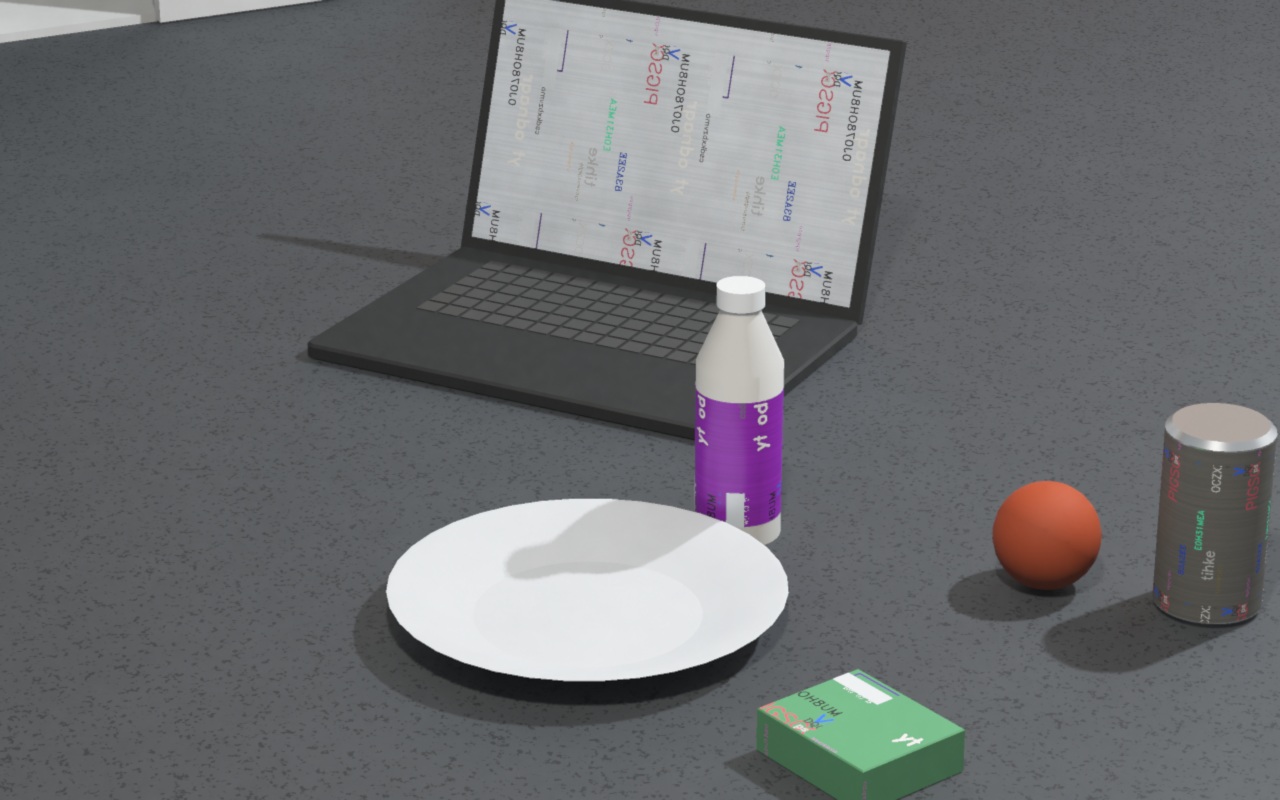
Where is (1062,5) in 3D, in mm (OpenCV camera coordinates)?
(422, -394, 3089)

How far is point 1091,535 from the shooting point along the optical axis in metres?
1.882

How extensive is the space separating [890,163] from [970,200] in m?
0.110

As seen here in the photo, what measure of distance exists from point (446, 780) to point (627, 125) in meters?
0.788

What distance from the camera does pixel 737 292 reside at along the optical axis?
1.909 m

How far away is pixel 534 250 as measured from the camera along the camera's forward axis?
2400mm

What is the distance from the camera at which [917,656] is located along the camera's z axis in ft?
6.006

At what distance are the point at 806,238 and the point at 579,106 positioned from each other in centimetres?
21.5

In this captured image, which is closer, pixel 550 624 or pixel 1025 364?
pixel 550 624

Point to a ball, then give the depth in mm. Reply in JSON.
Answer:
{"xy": [1046, 535], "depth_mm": 1872}

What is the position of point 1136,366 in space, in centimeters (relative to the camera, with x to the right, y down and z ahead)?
(35.9, -2.4, 223.7)

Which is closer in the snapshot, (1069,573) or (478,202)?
(1069,573)

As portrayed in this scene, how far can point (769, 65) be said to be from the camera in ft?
7.564

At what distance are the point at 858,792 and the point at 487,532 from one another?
0.375 m

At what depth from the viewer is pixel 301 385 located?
220.3 centimetres

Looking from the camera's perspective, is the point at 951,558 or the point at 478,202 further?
the point at 478,202

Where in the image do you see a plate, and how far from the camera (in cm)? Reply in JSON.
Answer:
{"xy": [587, 589], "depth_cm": 190.1}

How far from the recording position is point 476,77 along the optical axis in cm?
286.9

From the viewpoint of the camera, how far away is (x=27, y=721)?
5.768 feet
